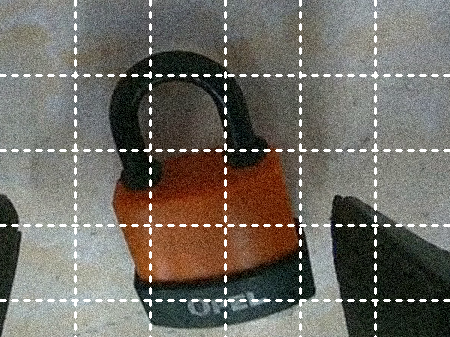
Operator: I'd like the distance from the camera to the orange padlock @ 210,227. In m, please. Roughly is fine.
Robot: The orange padlock @ 210,227 sits 0.14 m from the camera.
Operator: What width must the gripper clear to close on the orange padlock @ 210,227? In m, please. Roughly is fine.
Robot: Measured across, the orange padlock @ 210,227 comes to 0.04 m.
